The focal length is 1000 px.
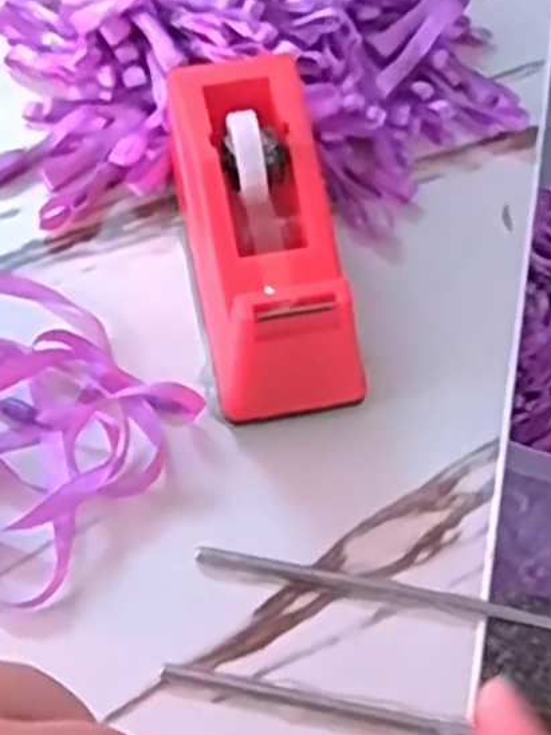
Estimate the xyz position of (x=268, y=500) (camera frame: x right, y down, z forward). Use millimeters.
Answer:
(-3, 55, 406)

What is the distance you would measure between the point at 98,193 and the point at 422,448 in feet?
0.675

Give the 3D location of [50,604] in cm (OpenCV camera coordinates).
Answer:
(-8.8, 9.2, 37.9)

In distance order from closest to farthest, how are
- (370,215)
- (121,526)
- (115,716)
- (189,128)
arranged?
(115,716)
(121,526)
(189,128)
(370,215)

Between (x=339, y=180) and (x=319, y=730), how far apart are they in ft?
0.887

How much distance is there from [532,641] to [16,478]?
0.865 metres

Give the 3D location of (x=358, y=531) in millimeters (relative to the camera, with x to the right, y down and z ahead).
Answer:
(34, 67, 399)

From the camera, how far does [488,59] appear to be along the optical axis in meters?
0.568

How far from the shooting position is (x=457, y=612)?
0.378m

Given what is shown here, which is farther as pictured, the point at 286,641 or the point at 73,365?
the point at 73,365

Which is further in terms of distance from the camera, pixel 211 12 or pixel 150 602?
pixel 211 12

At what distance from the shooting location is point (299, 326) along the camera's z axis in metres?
0.380

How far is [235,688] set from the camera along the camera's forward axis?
1.178 feet

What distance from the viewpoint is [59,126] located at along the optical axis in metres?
0.521

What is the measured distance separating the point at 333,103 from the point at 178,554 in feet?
0.762

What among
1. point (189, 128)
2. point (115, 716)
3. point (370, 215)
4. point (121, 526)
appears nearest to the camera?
point (115, 716)

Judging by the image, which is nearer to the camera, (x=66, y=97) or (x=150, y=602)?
(x=150, y=602)

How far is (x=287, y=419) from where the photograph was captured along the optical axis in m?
0.426

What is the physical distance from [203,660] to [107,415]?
110 mm

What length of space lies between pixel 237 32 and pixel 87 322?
0.515 feet

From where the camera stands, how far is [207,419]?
422mm

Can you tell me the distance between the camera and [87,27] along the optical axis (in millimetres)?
522

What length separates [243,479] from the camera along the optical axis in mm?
411
